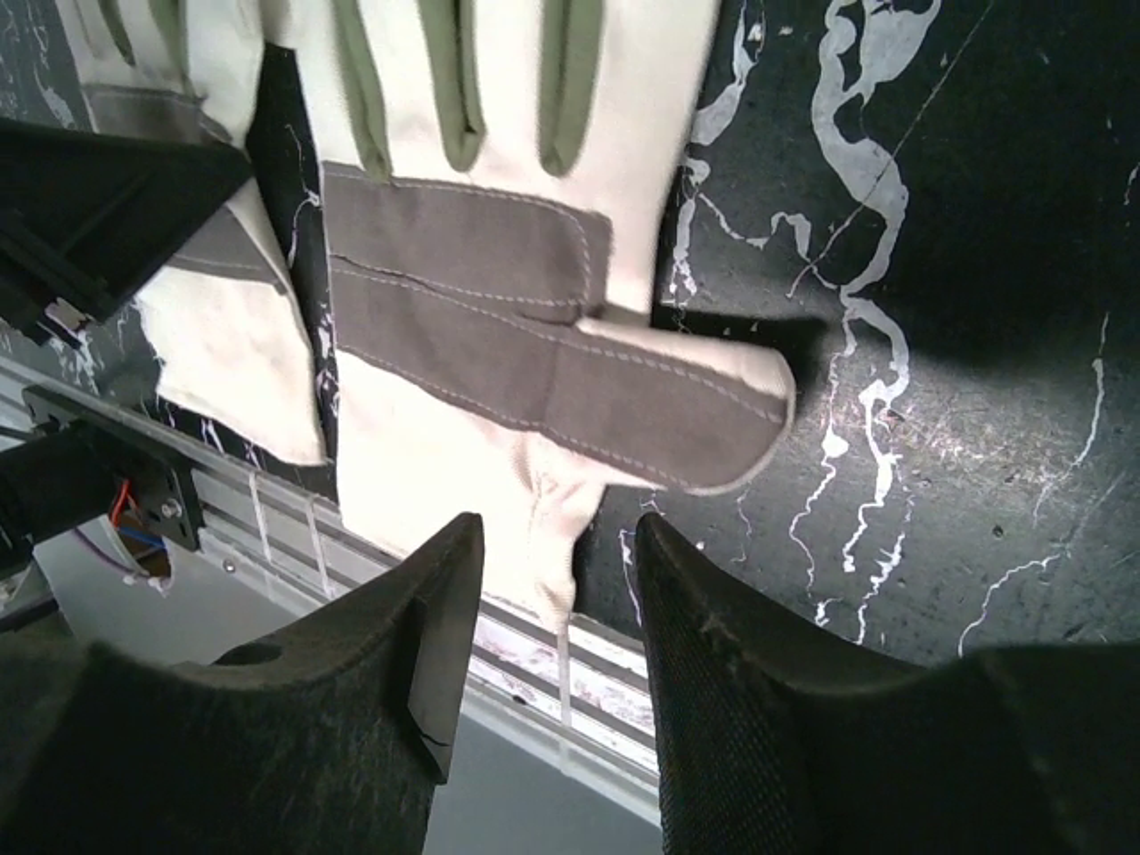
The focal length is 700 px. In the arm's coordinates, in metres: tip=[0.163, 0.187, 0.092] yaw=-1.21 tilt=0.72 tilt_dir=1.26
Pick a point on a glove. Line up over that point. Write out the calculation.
Glove: pixel (168, 70)
Going straight down, the gripper lands at: (690, 426)
Gap right in the image ≈ -0.225 m
Gap up in the image ≈ 0.093 m
Image right, in the arm's axes = (cos(yaw), sin(yaw)) = (cos(-1.21), sin(-1.21)) = (0.353, -0.936)
Image up, in the arm's axes = (-sin(yaw), cos(yaw)) = (0.936, 0.353)
Move = gap right × image right + gap up × image up = -0.225 × (0.353, -0.936) + 0.093 × (0.936, 0.353) = (0.008, 0.243) m
Target = tip + move = (0.163, 0.187) + (0.008, 0.243) = (0.171, 0.430) m
Distance to move = √(0.008² + 0.243²) = 0.243 m
Lined up before moving (within 0.02 m)? 0.243 ≥ 0.02, so no
